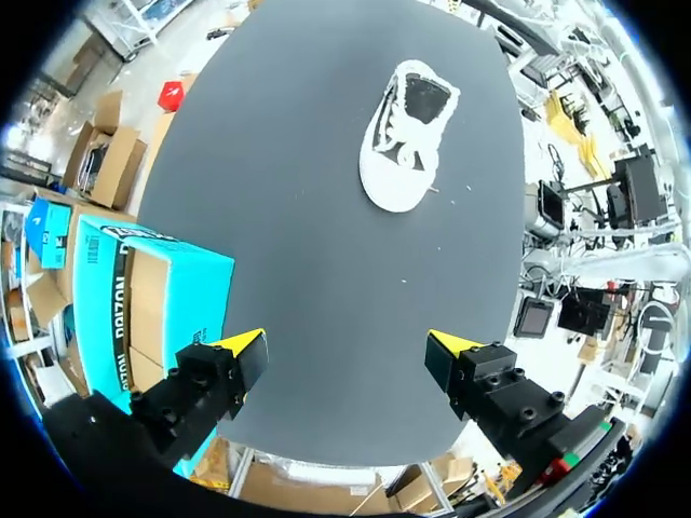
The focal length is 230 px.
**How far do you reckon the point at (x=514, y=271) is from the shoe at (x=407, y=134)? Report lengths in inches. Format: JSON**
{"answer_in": 11.8}

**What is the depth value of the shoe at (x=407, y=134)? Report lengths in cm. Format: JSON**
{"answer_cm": 23.3}

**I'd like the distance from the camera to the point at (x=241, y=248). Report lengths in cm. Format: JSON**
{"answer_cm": 29.2}

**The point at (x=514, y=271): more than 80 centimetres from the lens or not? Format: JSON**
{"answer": false}

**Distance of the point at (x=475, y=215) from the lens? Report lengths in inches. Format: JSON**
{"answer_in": 12.6}

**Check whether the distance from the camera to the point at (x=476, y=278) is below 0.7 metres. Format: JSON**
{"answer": true}

